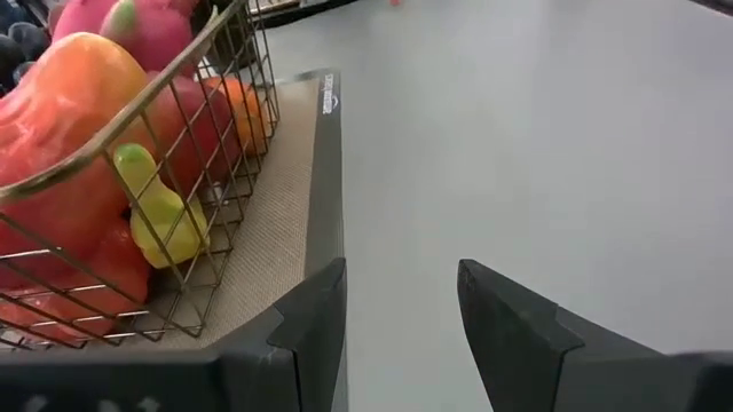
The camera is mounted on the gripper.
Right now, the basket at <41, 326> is 183 mm from the gripper tips.
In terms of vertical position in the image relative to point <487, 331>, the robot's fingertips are further up.
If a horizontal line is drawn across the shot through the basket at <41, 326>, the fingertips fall above it.
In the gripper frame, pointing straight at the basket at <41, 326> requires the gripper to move down.
